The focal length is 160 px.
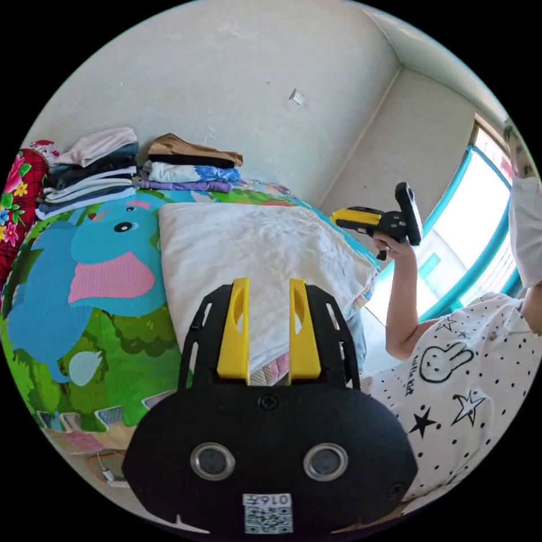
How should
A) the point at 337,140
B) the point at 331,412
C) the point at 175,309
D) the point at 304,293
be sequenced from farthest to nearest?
the point at 337,140 > the point at 175,309 > the point at 304,293 > the point at 331,412

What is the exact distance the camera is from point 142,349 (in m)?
0.178

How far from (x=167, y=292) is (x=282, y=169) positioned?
4.843ft

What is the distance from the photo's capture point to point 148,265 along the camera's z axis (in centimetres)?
27.8

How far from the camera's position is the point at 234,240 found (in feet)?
1.281

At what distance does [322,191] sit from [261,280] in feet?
6.634

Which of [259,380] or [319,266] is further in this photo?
[319,266]

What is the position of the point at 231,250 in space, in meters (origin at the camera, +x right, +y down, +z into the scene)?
(-0.097, -0.061, 0.363)

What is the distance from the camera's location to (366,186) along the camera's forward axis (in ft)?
5.172

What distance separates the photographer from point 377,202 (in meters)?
1.542

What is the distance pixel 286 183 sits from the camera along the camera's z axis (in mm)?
1443

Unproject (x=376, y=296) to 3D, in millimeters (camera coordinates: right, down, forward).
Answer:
(1493, 283, 1992)

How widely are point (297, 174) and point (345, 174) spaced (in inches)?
32.29

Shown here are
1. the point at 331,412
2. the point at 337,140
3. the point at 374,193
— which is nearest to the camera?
the point at 331,412

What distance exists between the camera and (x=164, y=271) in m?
0.259

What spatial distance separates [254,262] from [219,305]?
0.916 ft

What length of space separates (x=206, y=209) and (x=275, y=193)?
2.571 ft

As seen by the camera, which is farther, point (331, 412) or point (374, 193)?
point (374, 193)

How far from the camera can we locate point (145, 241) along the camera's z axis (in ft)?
1.033

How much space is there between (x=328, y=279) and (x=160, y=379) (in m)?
0.444

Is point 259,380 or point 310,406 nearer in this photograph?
point 310,406

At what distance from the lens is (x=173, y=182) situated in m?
0.537

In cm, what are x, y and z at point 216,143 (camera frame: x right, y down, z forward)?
(-37.6, -88.2, 80.0)
